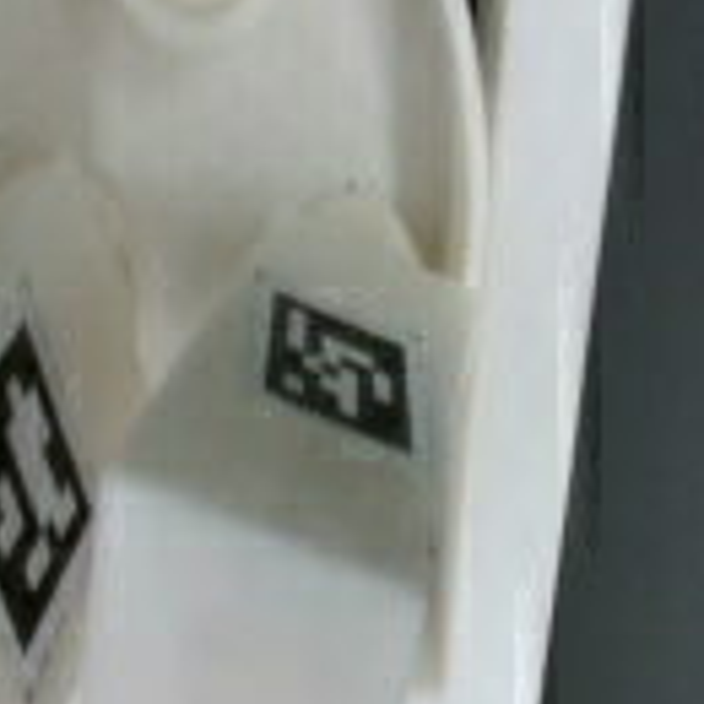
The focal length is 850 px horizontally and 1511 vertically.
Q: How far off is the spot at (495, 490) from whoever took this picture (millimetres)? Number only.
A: 160
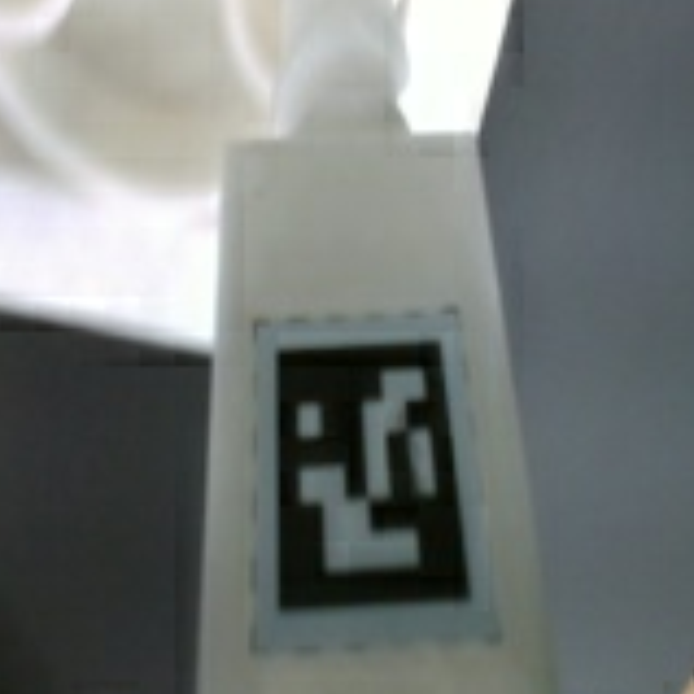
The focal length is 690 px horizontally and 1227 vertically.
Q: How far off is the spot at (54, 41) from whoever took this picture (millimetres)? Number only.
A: 151
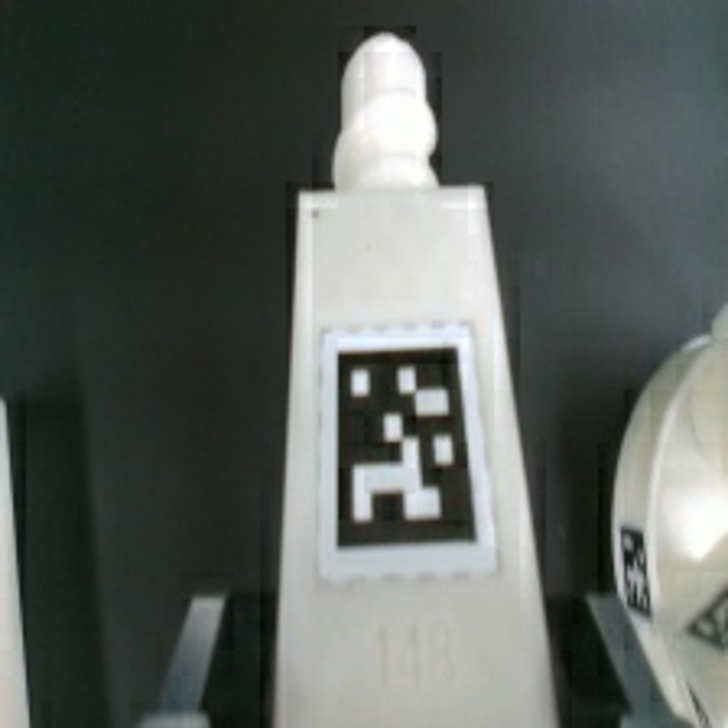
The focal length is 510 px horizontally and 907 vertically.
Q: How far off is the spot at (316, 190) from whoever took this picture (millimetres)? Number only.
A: 235
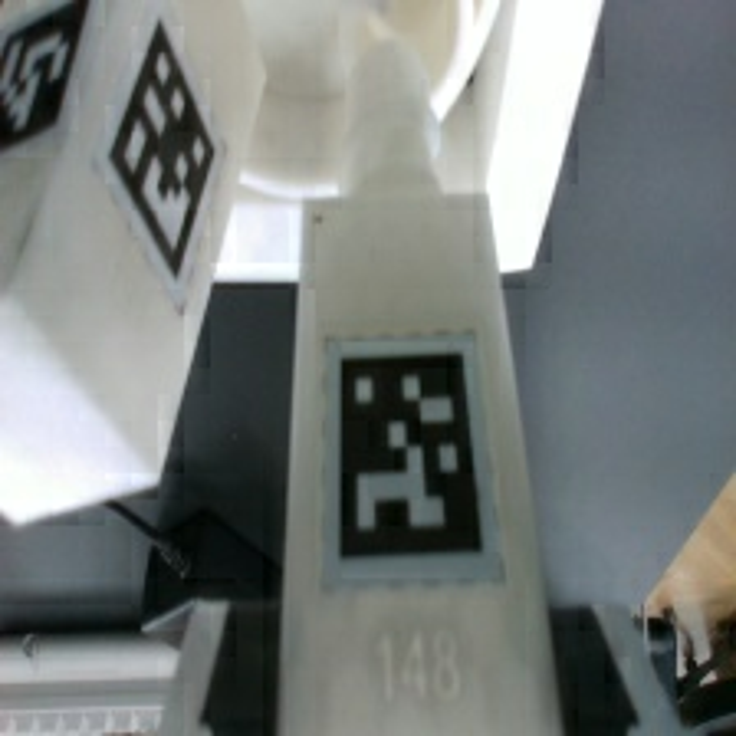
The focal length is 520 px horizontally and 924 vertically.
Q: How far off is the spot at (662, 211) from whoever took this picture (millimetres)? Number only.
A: 202
